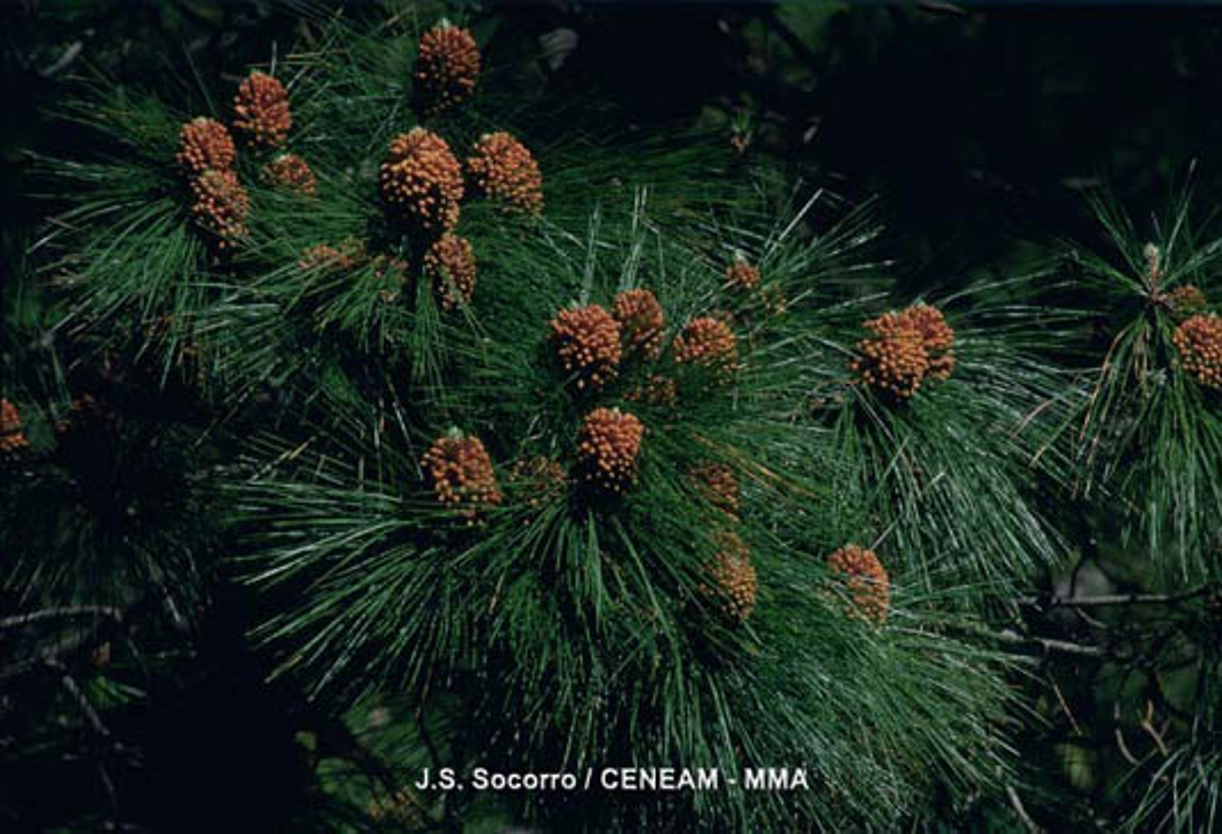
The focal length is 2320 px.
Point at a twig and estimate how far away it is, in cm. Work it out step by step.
Location: (1113, 599)
Endpoints: (1019, 604), (1209, 588)
Span in the image = √((1209 - 1019)² + (604 - 588)²) = 191 px
Real span ≈ 13.7 cm
Distance = focal length × real span / span in the image = 2320 × 13.7 / 191 = 166.4 cm
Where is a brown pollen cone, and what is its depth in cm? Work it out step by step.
Location: (423, 181)
Endpoints: (405, 133), (441, 231)
Span in the image = √((441 - 405)² + (231 - 133)²) = 104 px
Real span ≈ 6.2 cm
Distance = focal length × real span / span in the image = 2320 × 6.2 / 104 = 138.3 cm
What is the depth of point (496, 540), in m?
1.341
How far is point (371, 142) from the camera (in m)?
1.501
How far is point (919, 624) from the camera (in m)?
1.493
